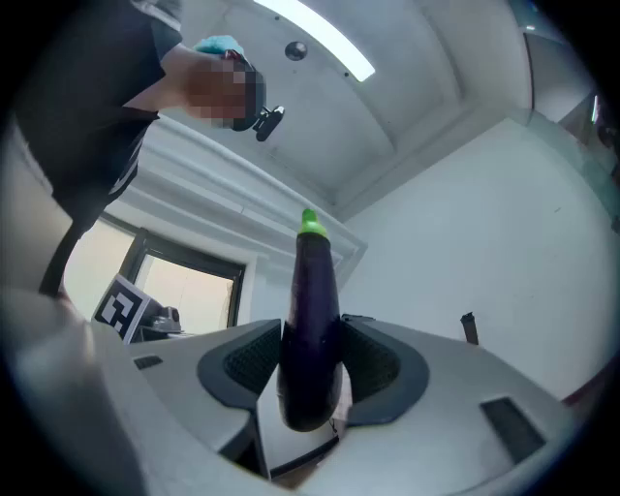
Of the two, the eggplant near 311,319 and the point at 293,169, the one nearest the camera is the eggplant near 311,319.
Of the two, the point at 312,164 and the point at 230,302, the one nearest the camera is the point at 230,302.
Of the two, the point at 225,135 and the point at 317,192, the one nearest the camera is the point at 225,135.
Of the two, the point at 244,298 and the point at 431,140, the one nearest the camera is the point at 244,298.
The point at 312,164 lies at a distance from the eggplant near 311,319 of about 232 cm.
